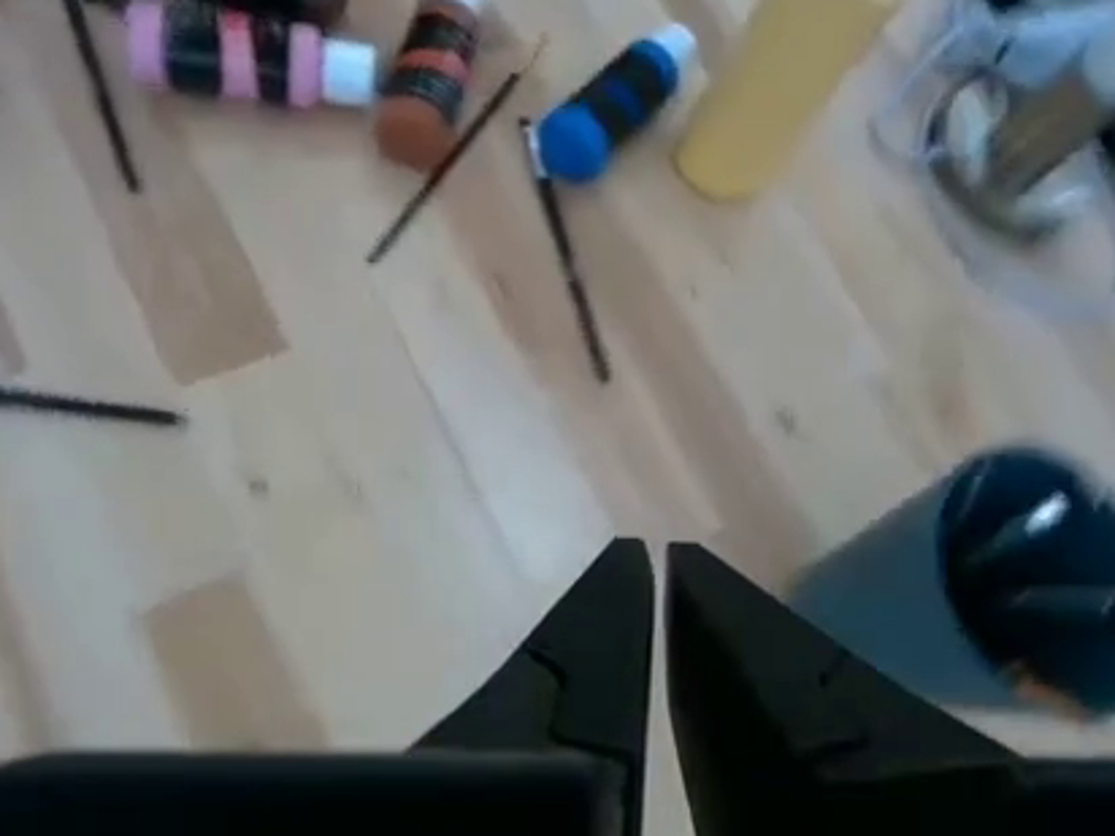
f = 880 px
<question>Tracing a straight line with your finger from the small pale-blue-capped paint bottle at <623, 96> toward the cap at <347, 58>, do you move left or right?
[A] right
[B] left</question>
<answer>B</answer>
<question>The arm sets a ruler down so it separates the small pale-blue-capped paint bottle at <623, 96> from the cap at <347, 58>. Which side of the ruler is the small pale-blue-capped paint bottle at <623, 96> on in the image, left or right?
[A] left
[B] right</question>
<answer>B</answer>
